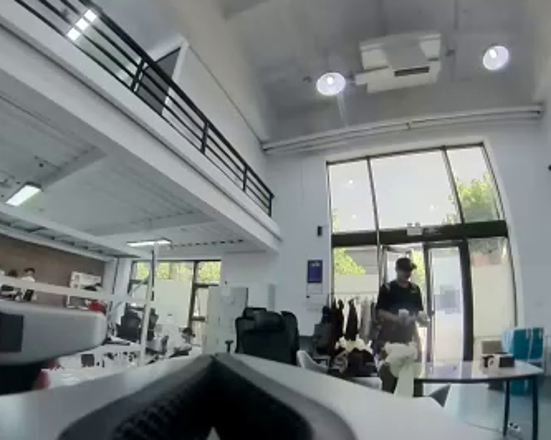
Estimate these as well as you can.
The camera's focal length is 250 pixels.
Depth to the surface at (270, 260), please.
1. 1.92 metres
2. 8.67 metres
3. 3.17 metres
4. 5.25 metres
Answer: 4
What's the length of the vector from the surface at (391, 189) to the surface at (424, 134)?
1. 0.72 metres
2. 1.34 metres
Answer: 2
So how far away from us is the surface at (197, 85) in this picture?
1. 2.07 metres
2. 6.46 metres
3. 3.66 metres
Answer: 3
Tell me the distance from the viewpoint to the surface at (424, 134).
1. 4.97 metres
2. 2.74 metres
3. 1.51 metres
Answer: 1
